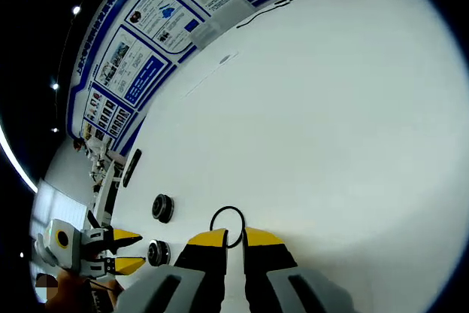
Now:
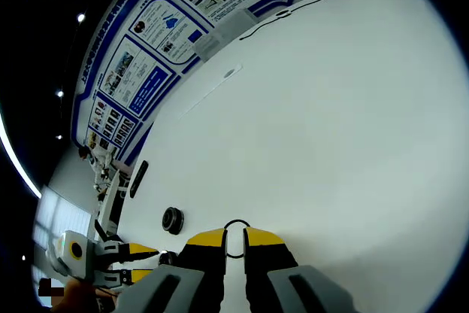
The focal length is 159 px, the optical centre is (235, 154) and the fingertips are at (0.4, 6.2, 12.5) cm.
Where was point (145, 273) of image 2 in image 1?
[130, 262]
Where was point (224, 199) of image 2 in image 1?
[216, 185]
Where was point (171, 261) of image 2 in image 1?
[160, 250]
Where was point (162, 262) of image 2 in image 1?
[152, 253]
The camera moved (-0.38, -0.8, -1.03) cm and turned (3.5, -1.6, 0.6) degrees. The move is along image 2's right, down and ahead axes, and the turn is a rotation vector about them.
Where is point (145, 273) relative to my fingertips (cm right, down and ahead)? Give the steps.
Match in image 1: (130, 262)
Lens distortion: significant, but it mostly cancels in the depth
Corrected for the turn = (130, 262) rotated by (-3.5, 1.6, -0.6) degrees = (133, 276)
Parallax in x = 133 - 145 = -12 px
Pixels from centre = 133 - 235 = -102 px
Depth = (focal length * move right - pixels from centre * move ahead) / parallax = (159 * (-0.38) - (-102) * (-1.03)) / (-12) = (-60.42 - 105.06) / (-12) = -165.48 / (-12) = 13.8 cm
Right of the camera ≈ -11.7 cm
Down from the camera ≈ 15.6 cm
Offset = (right, down, depth) - fingertips = (-11.7, 15.6, 13.8) - (0.4, 6.2, 12.5) = (-12.1, 9.4, 1.3) cm
Is that point where the fingertips would close? no
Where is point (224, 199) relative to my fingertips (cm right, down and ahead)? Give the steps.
Match in image 1: (216, 185)
Lens distortion: small
Corrected for the turn = (216, 185) rotated by (-3.5, 1.6, -0.6) degrees = (221, 195)
Parallax in y = 195 - 199 = -4 px, too small to triangulate
Depth by eye ≈ 19.2 cm
Right of the camera ≈ -1.4 cm
Down from the camera ≈ 5.7 cm
Offset = (right, down, depth) - fingertips = (-1.4, 5.7, 19.2) - (0.4, 6.2, 12.5) = (-1.8, -0.5, 6.7) cm
Is that point where the fingertips would close? no
